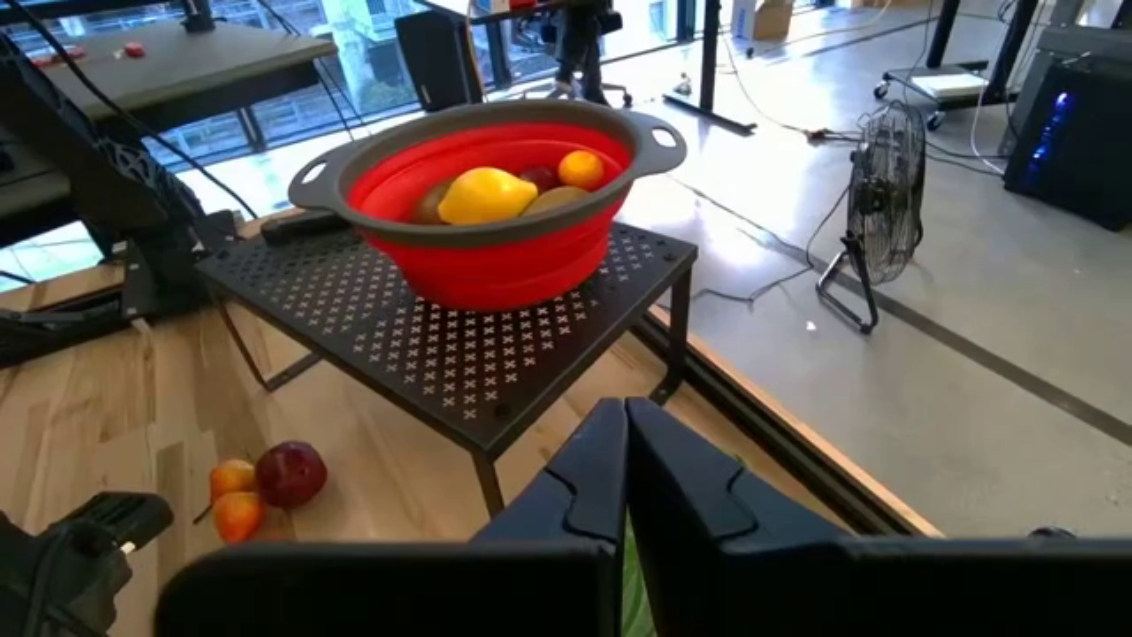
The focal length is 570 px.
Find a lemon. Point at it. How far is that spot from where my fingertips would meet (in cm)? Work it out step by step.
Where the fingertips would meet: pixel (633, 414), depth ≈ 10.9 cm
Lemon: pixel (489, 195), depth ≈ 35.5 cm
Forward = object depth − fingertip depth = 35.5 − 10.9 = 24.6 cm
Right of the fingertips ≈ -6.6 cm
Down from the fingertips ≈ -9.4 cm
Straight-line distance = √(forward² + right² + down²) = √(24.6² + (-6.6)² + (-9.4)²) = 27.1 cm
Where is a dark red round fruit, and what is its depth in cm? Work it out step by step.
Location: (289, 466)
Edges: (276, 447), (305, 504)
Apparent size = √((305 − 276)² + (504 − 447)²) = 64 px
Actual size ≈ 4.6 cm
Distance from the camera = focal length × actual size / apparent size = 570 × 4.6 / 64 = 41.0 cm
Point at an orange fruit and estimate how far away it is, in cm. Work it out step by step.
Location: (579, 167)
Edges: (559, 164), (602, 174)
Apparent size = √((602 − 559)² + (174 − 164)²) = 44 px
Actual size ≈ 3.1 cm
Distance from the camera = focal length × actual size / apparent size = 570 × 3.1 / 44 = 40.2 cm
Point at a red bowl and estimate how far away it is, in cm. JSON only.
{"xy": [492, 266], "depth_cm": 30.7}
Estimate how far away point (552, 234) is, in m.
0.299
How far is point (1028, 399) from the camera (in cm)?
151.4
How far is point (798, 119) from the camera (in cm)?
316.5
